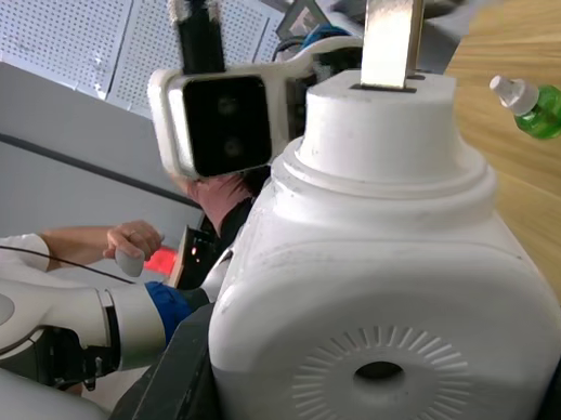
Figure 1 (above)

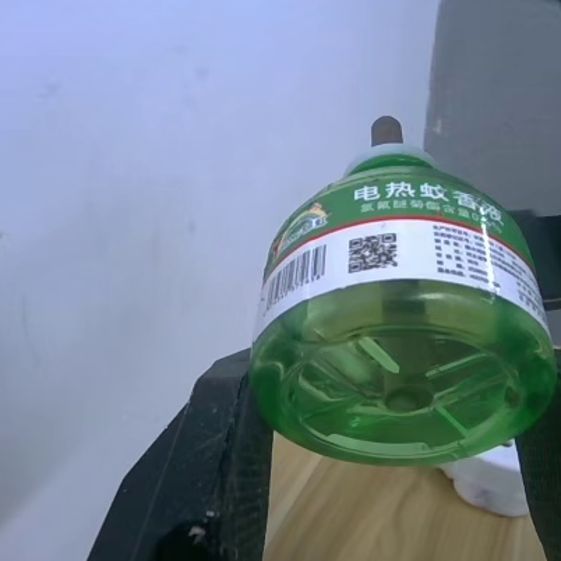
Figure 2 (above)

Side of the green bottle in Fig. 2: right.
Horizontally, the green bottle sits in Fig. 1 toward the right.
